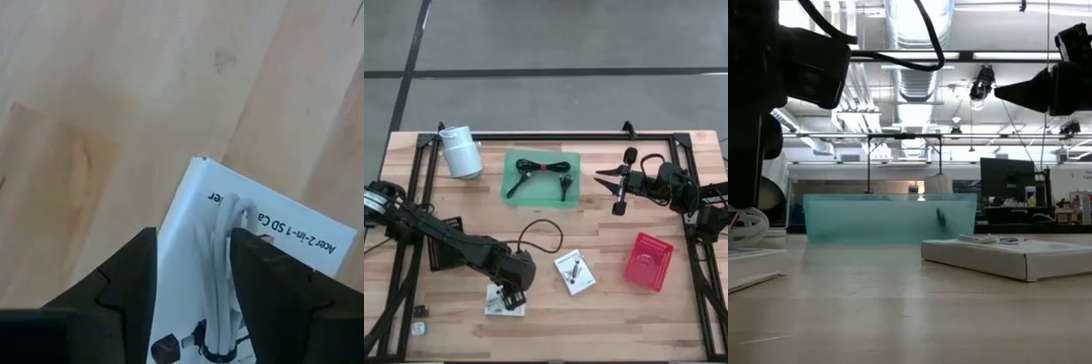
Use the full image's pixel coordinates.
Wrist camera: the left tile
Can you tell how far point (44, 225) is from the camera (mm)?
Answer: about 164 millimeters
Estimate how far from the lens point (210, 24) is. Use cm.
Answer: about 17.7 centimeters
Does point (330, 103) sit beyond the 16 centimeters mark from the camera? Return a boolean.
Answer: true
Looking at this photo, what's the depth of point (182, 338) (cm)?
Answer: about 14.8 centimeters
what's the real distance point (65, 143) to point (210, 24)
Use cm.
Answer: about 10.0 centimeters
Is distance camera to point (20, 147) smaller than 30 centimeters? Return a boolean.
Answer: true
